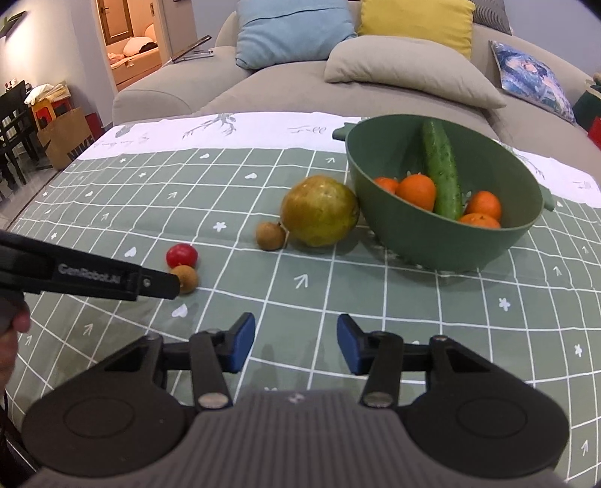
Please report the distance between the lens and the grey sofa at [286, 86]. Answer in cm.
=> 61.6
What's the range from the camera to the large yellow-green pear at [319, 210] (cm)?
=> 22.2
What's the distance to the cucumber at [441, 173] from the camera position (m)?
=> 0.244
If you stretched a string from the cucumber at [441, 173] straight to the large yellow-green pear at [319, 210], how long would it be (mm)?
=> 134
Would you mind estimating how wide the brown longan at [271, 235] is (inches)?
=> 1.1
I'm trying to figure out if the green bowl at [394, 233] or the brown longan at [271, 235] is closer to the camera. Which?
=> green bowl
